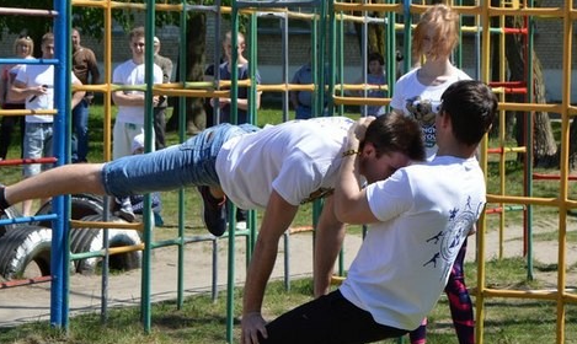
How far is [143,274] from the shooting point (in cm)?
753

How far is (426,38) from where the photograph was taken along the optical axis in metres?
6.38

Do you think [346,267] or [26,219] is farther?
[346,267]

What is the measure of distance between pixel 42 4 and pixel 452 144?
19151 millimetres

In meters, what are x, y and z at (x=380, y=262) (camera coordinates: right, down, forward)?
(0.33, 0.32, 4.58)

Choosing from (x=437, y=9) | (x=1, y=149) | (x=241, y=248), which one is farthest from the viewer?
(x=1, y=149)

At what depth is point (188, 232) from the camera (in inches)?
465

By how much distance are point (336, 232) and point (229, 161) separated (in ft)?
2.12

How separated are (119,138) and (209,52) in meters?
17.6

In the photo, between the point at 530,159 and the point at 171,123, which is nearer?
the point at 530,159

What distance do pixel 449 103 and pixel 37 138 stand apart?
757 centimetres

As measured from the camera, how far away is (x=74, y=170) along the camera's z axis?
5886 mm

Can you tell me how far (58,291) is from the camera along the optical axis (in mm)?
7609

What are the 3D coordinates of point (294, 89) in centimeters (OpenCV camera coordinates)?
(4, -54, 838)

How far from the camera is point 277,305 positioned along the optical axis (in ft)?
27.8

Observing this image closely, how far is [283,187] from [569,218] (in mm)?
9021

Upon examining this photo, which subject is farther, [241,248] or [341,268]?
[241,248]

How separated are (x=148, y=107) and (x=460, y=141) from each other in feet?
9.86

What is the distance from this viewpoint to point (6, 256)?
8974mm

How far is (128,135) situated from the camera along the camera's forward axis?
10.4 metres

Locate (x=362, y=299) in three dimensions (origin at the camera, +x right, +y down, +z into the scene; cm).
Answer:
(26, 46, 461)

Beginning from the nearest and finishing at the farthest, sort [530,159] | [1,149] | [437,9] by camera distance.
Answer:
[437,9]
[530,159]
[1,149]

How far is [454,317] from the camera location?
6.38 meters
